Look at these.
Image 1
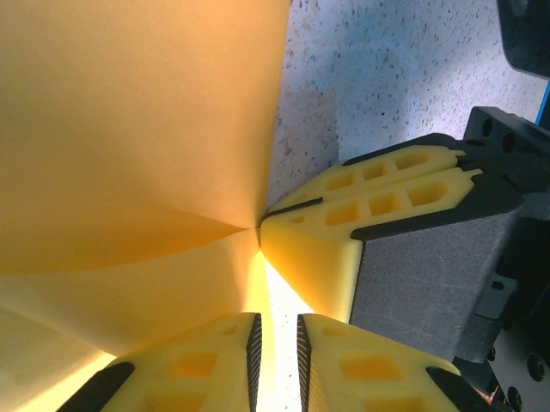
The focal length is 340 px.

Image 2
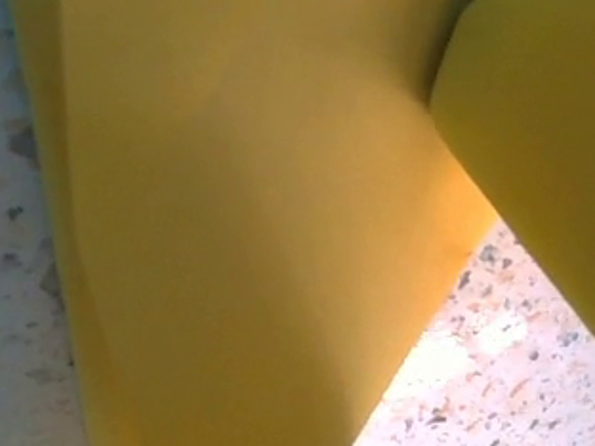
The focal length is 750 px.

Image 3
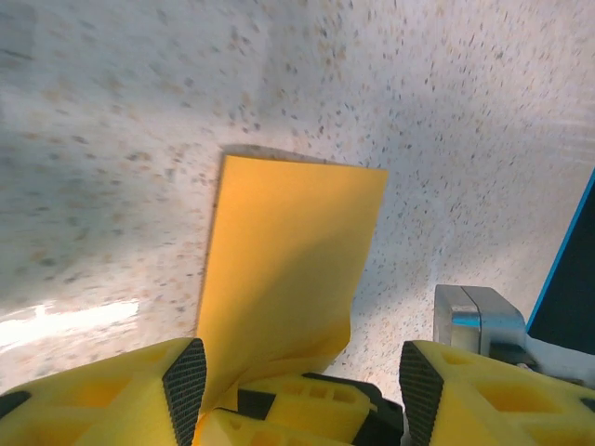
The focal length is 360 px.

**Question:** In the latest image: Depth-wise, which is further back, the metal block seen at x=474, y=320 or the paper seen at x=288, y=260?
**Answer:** the paper

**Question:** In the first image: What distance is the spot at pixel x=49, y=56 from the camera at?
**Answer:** approx. 2.4 in

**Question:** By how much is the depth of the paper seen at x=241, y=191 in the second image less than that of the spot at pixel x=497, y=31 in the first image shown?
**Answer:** 5.7 in

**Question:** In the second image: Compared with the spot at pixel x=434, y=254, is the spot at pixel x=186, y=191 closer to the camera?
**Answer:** yes

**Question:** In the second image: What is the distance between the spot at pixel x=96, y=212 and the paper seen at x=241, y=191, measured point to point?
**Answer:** approx. 0.6 in

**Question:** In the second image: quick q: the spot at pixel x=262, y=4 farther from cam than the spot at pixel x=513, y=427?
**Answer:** no

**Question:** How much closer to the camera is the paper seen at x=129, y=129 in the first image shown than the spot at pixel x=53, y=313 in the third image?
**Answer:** 1.0 in

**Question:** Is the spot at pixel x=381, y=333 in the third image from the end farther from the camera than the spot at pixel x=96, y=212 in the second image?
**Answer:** yes

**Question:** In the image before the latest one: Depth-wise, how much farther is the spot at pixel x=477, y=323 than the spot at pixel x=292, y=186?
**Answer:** approx. 1.2 in

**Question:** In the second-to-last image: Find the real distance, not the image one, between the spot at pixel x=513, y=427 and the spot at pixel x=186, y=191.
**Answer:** approx. 3.3 in

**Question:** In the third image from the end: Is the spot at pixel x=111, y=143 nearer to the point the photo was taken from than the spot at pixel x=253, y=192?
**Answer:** yes

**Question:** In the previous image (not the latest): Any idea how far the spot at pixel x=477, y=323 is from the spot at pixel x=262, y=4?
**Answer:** approx. 2.4 in

